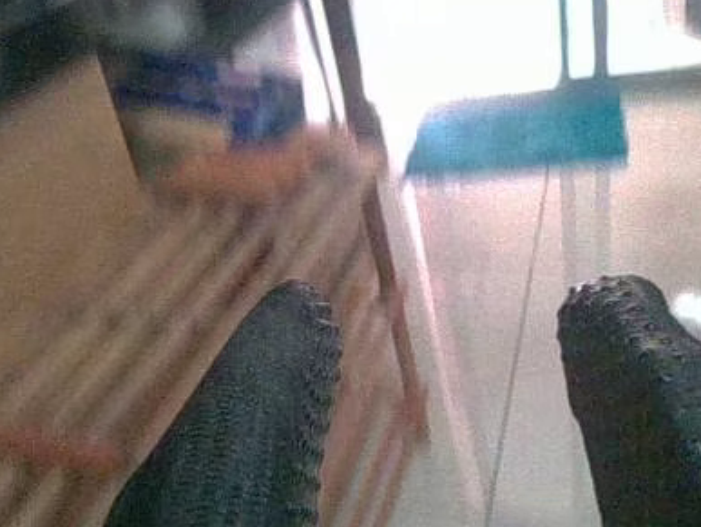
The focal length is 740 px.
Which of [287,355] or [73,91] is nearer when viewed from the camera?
[287,355]

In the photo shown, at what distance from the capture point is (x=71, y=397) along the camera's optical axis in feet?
1.803

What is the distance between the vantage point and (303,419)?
7.5cm

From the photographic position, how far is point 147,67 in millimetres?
993

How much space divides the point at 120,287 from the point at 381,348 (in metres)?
0.435

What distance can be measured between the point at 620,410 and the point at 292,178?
2.286ft

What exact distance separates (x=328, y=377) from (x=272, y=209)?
640mm

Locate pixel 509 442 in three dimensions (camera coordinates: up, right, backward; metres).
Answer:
(-0.246, 0.217, -0.999)

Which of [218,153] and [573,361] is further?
[218,153]

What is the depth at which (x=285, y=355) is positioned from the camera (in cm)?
8.2

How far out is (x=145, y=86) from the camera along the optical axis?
96.7 centimetres

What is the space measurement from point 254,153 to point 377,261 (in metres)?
0.246

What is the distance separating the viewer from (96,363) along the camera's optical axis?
575 millimetres

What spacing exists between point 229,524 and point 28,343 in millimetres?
608

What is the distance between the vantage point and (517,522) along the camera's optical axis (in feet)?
2.964

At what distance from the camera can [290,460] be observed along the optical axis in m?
0.069

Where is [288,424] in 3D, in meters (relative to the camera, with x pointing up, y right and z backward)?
(-0.016, -0.006, -0.073)

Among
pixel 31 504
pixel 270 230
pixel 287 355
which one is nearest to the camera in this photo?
pixel 287 355

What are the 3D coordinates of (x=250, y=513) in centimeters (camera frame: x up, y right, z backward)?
(-2.1, -0.8, -6.3)

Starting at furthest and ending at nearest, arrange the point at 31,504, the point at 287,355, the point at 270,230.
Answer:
the point at 270,230, the point at 31,504, the point at 287,355

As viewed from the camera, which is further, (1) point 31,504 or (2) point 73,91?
(2) point 73,91

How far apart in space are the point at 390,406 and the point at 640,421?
0.999 meters

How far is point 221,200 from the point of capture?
749mm
